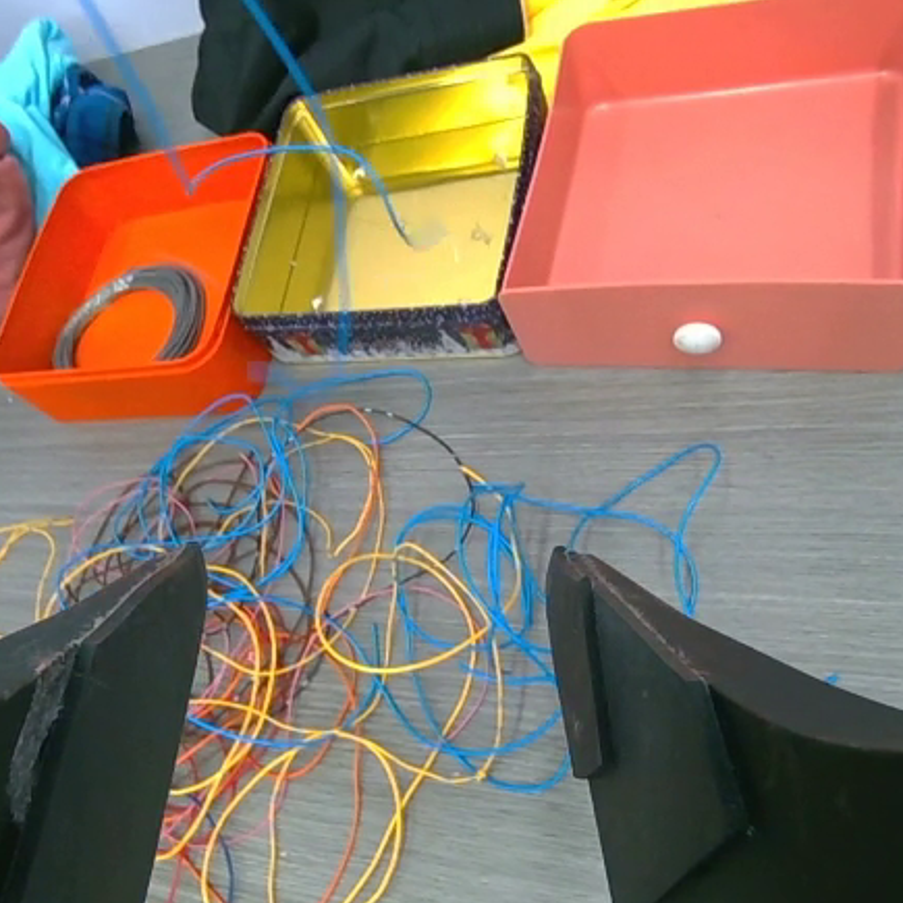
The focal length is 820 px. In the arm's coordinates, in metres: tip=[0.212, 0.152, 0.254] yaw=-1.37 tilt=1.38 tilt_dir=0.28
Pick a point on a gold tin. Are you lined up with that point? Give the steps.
Gold tin: pixel (451, 135)
Going straight down, the gripper lands at: (601, 766)
Error right in the image ~ -0.048 m
Error up in the image ~ 0.385 m
Image right, in the arm's axes = (cos(yaw), sin(yaw)) = (cos(-1.37), sin(-1.37)) = (0.199, -0.980)
Image up, in the arm's axes = (-sin(yaw), cos(yaw)) = (0.980, 0.199)
Move = error right * image right + error up * image up = -0.048 * (0.199, -0.980) + 0.385 * (0.980, 0.199) = (0.368, 0.124) m
New position = tip + move = (0.212, 0.152) + (0.368, 0.124) = (0.580, 0.276) m
Length of the move = sqrt(0.368**2 + 0.124**2) = 0.388 m
Lined up (within 0.02 m)? 0.388 >= 0.02, so no
